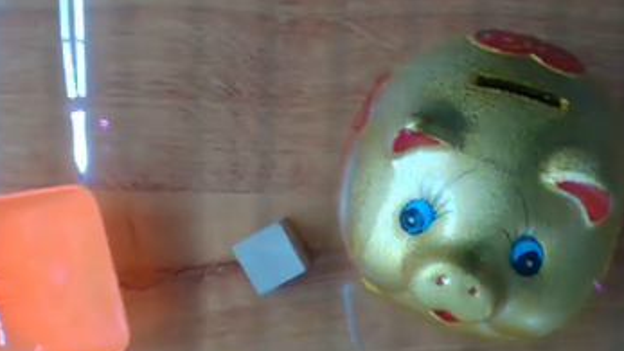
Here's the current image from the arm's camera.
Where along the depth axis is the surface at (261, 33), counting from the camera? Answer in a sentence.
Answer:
It's 467mm away.
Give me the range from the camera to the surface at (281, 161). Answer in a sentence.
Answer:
It's about 466mm away.
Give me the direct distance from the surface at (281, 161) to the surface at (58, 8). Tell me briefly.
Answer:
Close to 157mm.
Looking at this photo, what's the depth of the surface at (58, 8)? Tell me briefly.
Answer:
481mm.
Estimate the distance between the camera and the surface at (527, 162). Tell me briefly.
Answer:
Roughly 315mm from the viewpoint.
